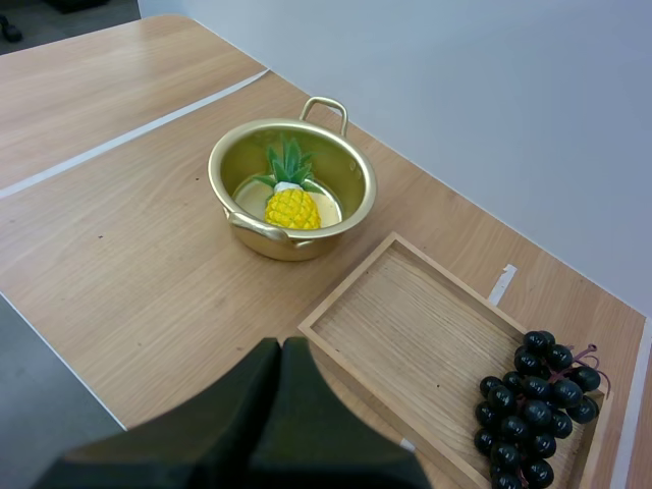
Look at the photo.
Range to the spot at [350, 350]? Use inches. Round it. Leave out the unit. 14
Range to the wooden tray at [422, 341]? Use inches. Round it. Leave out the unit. 15
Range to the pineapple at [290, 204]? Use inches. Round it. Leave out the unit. 15
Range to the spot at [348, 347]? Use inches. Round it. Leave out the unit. 14
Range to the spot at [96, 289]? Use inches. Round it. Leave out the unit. 14
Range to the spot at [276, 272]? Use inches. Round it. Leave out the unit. 16
